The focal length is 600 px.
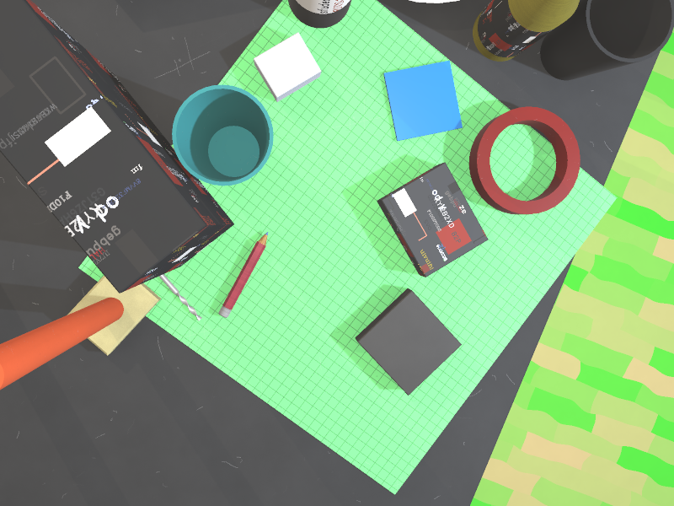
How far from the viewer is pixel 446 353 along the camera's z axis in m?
0.575

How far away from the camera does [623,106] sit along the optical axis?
1.976ft

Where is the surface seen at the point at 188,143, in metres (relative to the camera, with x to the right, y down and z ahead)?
(-0.121, -0.089, 0.492)

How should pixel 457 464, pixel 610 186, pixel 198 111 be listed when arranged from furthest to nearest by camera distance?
pixel 610 186
pixel 457 464
pixel 198 111

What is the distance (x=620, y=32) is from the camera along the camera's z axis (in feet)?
1.797

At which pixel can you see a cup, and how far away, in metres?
[612, 30], 0.556 metres

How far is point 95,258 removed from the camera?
1.147 ft

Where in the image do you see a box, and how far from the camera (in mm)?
(96, 154), 347 mm

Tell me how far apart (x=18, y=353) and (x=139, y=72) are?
315mm

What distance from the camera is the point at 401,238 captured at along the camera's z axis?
56.8 centimetres

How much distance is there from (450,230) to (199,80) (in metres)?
0.272

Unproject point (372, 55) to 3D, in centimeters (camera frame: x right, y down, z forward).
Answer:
(3.4, -18.8, 57.6)

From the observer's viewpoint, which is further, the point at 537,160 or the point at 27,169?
the point at 537,160

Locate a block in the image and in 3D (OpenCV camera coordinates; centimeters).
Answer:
(287, 67), at (-4.5, -16.8, 54.6)

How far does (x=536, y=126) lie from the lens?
0.589m

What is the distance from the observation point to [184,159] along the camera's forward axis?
46.0 cm

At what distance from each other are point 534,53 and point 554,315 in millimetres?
1130

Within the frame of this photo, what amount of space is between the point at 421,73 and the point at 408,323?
9.36 inches

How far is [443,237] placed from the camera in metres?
0.562

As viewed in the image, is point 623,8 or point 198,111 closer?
point 198,111
